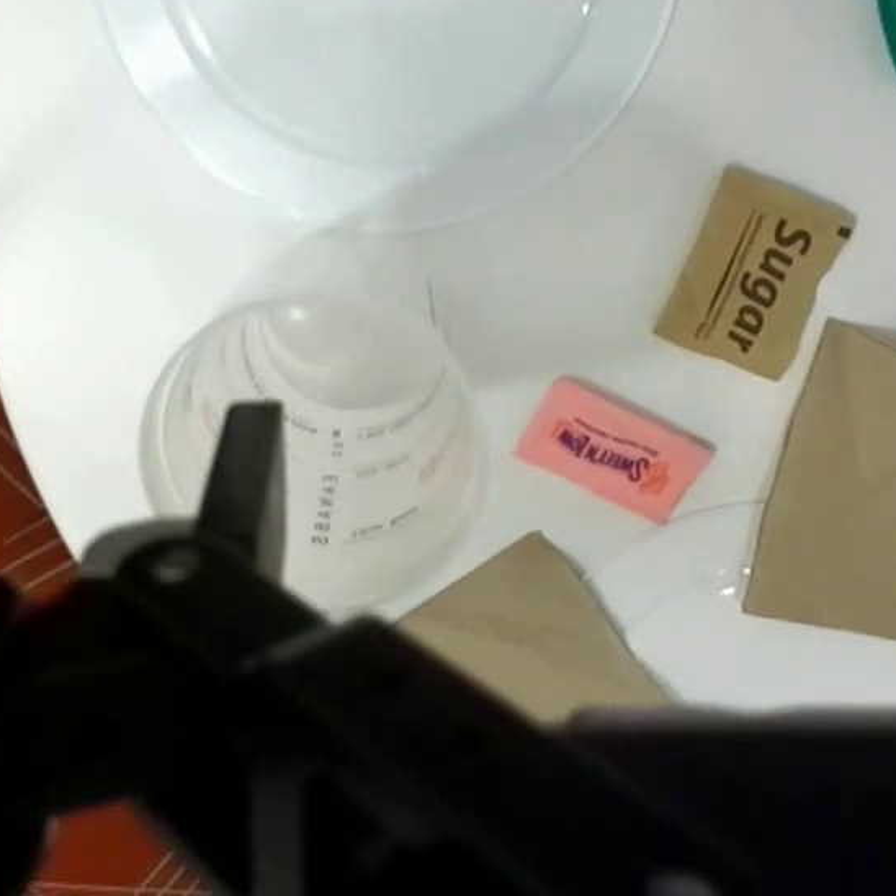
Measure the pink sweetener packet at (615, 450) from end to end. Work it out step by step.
Real size ≈ 6.2 cm
Opposite edges: (534, 412), (689, 486)
Apparent size = sqrt((689 - 534)^2 + (486 - 412)^2) = 172 px
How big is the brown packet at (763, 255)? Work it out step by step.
Real size ≈ 6.4 cm
Opposite edges: (717, 361), (794, 187)
Apparent size = sqrt((794 - 717)^2 + (361 - 187)^2) = 190 px
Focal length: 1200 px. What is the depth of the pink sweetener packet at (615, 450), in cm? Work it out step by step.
Depth = focal length * real size / apparent size = 1200 * 6.2 / 172 = 43.3 cm
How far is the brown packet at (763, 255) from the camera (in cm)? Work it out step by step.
Depth = focal length * real size / apparent size = 1200 * 6.4 / 190 = 40.4 cm
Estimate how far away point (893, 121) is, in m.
0.385
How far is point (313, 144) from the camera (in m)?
0.398
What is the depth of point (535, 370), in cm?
42.0
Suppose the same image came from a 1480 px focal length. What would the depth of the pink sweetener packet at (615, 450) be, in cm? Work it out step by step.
Depth = focal length * real size / apparent size = 1480 * 6.2 / 172 = 53.3 cm
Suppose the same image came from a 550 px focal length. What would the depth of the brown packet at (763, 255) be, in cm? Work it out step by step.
Depth = focal length * real size / apparent size = 550 * 6.4 / 190 = 18.5 cm
